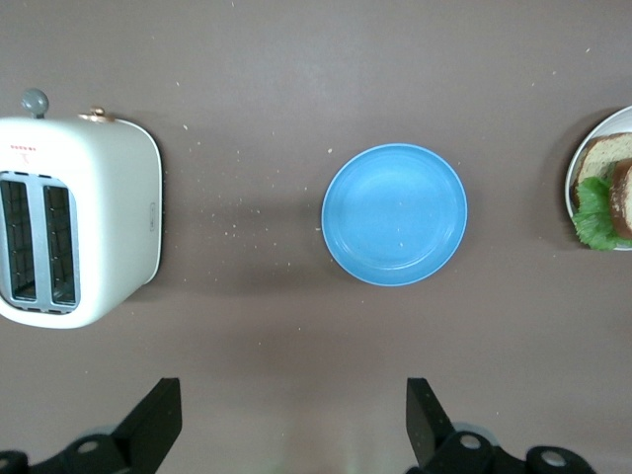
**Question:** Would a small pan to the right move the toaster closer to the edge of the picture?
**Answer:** yes

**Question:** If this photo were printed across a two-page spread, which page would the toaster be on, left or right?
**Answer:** left

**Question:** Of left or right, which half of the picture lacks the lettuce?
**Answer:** left

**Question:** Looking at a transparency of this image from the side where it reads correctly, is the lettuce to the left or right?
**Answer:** right

